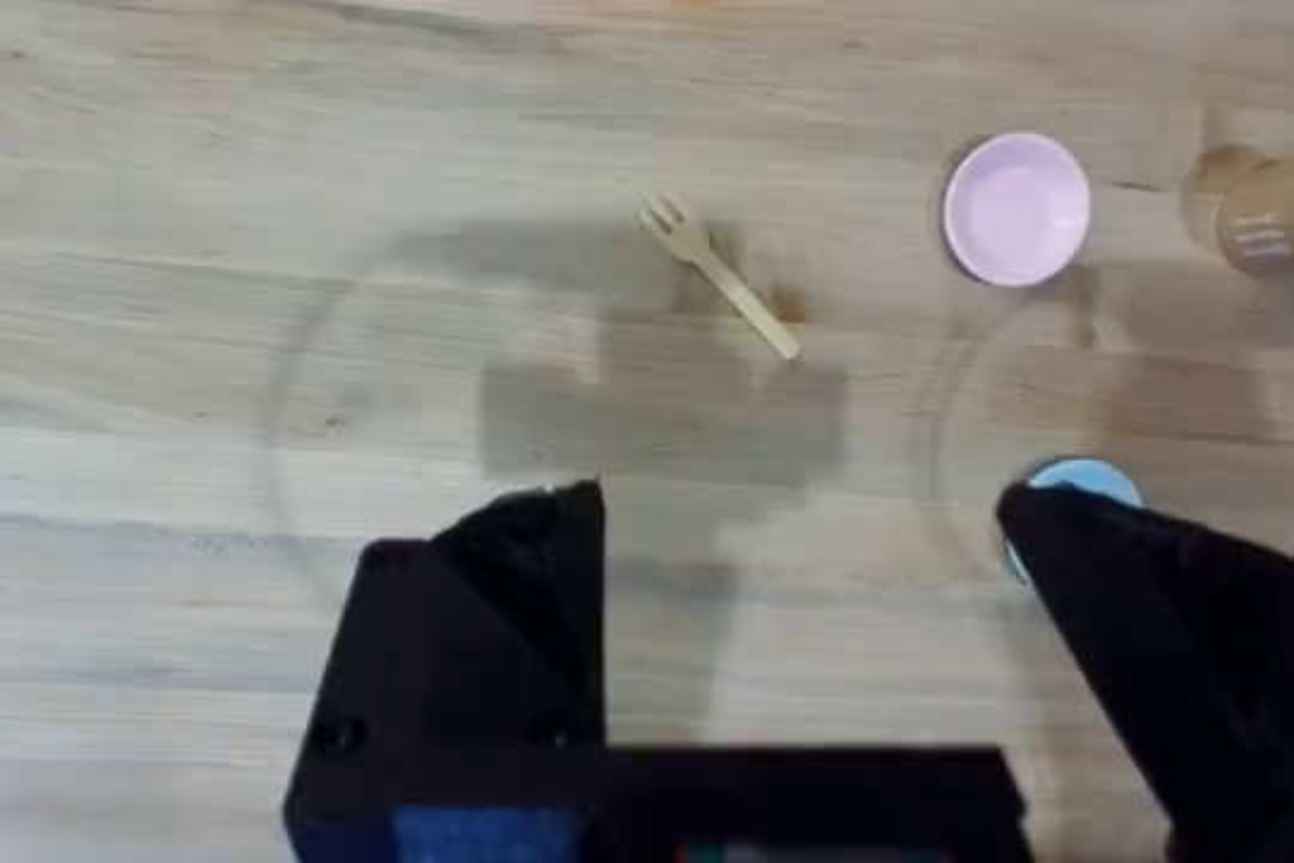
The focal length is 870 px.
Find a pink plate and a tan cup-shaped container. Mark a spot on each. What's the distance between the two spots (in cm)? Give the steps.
Pink plate: at (1019, 207), depth ≈ 46.9 cm
Tan cup-shaped container: at (1278, 212), depth ≈ 44.1 cm
Gap in the image plane ≈ 11.9 cm
Depth gap = 46.9 - 44.1 = 2.8 cm
Total distance = √(gap in the image plane² + depth gap²) = √(11.9² + 2.8²) = 12.2 cm
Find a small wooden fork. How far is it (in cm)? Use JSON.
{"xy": [715, 269], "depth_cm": 46.5}
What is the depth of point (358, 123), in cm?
44.6
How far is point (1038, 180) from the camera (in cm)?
46.7
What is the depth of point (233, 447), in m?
0.46
